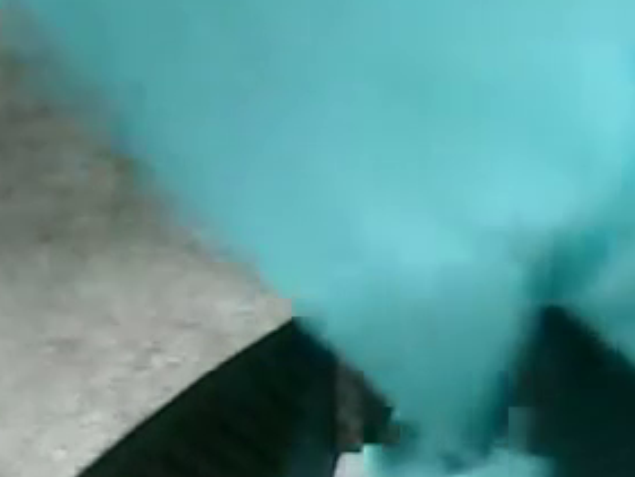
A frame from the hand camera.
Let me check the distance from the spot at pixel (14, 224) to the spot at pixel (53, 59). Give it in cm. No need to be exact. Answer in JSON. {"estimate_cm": 2}
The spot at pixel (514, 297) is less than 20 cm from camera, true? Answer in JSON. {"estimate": true}
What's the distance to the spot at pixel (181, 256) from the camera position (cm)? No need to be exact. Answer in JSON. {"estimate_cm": 12}
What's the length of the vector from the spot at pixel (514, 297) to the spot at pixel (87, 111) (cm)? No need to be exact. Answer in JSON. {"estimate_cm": 5}
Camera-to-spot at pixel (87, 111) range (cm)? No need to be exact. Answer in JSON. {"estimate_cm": 11}
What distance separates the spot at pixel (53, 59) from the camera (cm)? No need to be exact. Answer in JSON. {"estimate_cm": 10}
